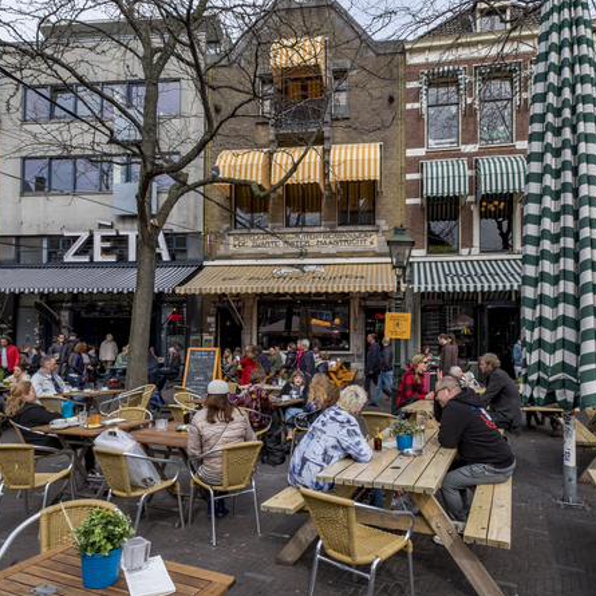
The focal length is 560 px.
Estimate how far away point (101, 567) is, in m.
2.621
